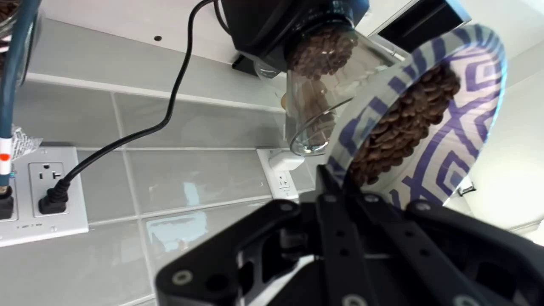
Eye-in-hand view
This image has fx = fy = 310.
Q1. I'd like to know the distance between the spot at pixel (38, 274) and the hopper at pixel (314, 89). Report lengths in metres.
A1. 0.343 metres.

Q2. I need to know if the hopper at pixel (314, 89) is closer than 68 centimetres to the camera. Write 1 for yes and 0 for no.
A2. 1

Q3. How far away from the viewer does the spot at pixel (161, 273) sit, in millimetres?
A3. 87 millimetres.

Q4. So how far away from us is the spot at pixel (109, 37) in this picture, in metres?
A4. 0.507 metres.

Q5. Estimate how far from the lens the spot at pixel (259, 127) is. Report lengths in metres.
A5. 0.672 metres.

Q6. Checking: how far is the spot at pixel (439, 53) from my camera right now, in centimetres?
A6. 13.3 centimetres.

